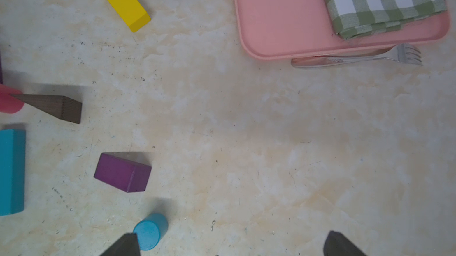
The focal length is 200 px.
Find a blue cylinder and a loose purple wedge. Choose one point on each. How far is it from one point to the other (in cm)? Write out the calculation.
Blue cylinder: pixel (150, 232), depth: about 20.6 cm
Loose purple wedge: pixel (123, 172), depth: about 22.2 cm
Offset in the image plane: about 6.7 cm
Depth offset = 22.2 - 20.6 = 1.6 cm
Straight-line distance = sqrt(offset in the image plane^2 + depth offset^2) = sqrt(6.7^2 + 1.6^2) = 6.9 cm
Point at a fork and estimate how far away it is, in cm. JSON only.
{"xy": [360, 58], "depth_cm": 27.1}
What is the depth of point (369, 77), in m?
0.276
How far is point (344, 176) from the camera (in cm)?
25.6
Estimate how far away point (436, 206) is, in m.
0.259
